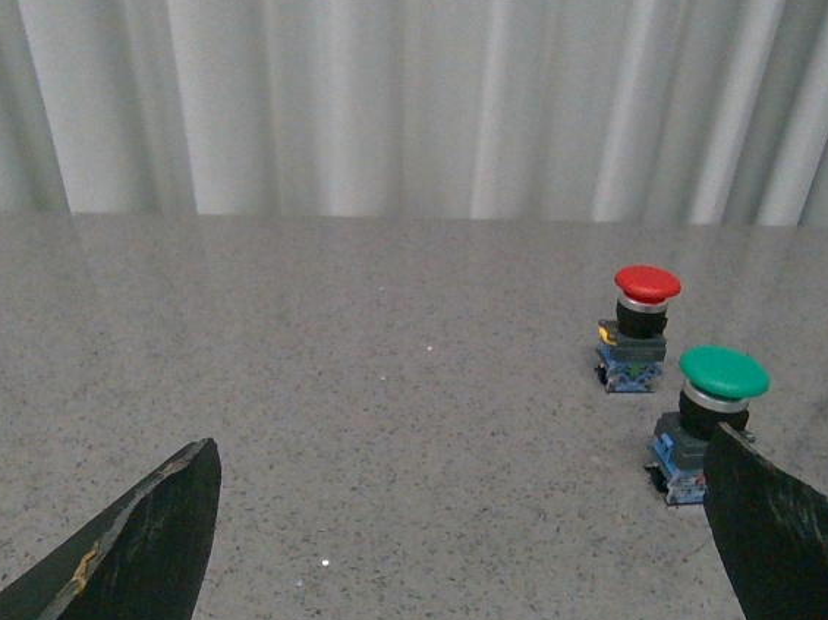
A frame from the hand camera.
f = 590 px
**Question:** The distance from the gripper fingertips to the green-capped button is what (inches)? Roughly is fine.
**Answer:** Distance is 9 inches.

